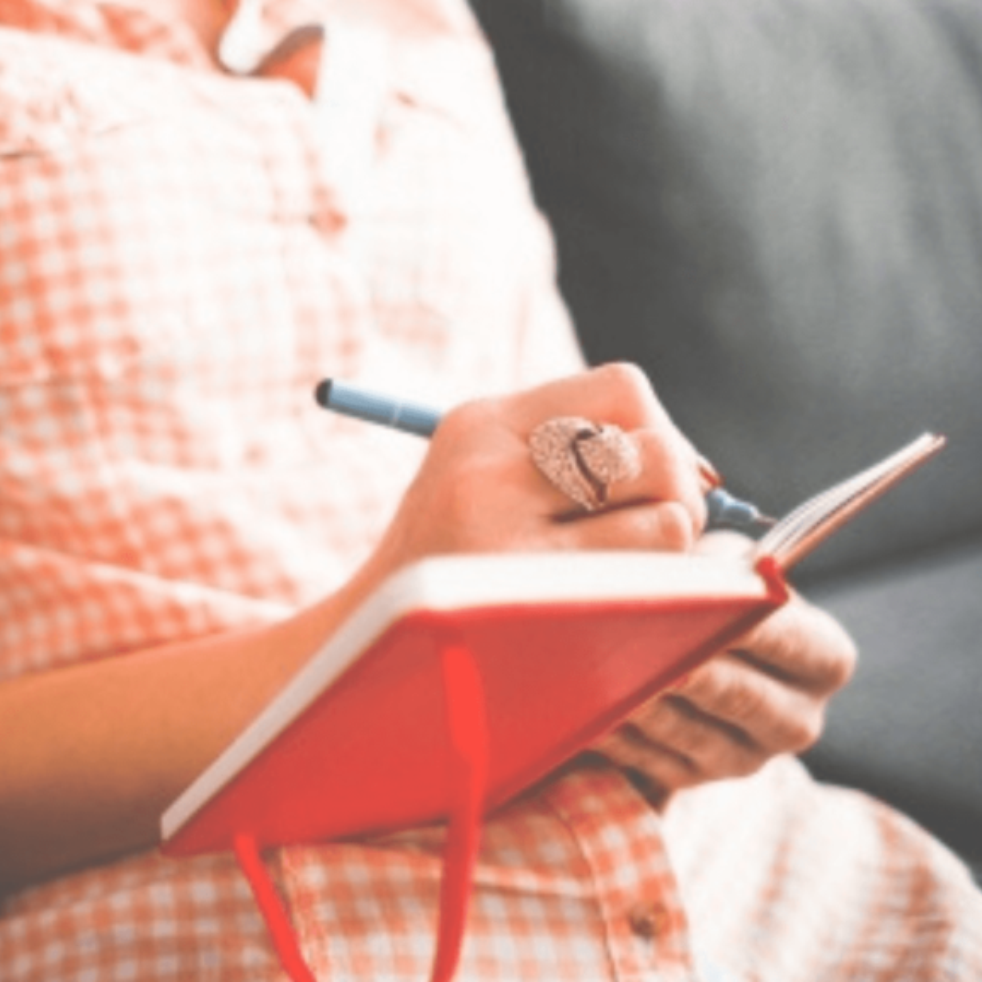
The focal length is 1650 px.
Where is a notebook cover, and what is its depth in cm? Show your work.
Pixel: (404, 712)
Edges: (164, 843), (780, 581)
Size in the image = √((780 − 164)² + (843 − 581)²) = 669 px
Physical size ≈ 17.6 cm
Depth = focal length × physical size ÷ size in the image = 1650 × 17.6 ÷ 669 = 43.4 cm
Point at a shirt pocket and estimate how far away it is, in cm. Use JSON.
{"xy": [9, 216], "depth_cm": 58.8}
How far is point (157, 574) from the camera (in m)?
0.60
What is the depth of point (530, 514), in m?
0.48
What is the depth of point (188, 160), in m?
0.62
